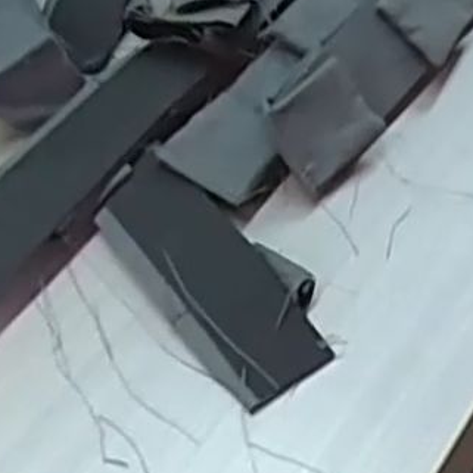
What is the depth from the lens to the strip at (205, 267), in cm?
41.6
